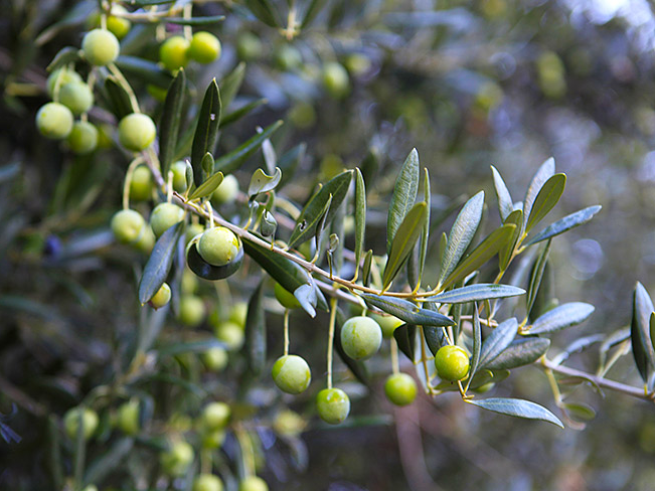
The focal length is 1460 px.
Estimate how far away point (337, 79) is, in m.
1.026
